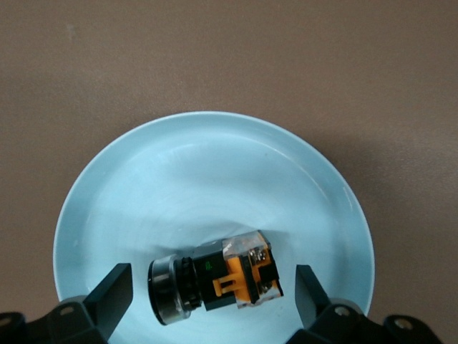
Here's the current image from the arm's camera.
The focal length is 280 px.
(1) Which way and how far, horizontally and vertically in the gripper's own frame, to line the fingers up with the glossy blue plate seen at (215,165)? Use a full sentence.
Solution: In the gripper's own frame, pointing the fingers straight at the glossy blue plate seen at (215,165) calls for a shift of 1mm right and 68mm up.
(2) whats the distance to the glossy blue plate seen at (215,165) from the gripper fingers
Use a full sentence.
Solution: The glossy blue plate seen at (215,165) lies roughly 68mm from the fingertips.
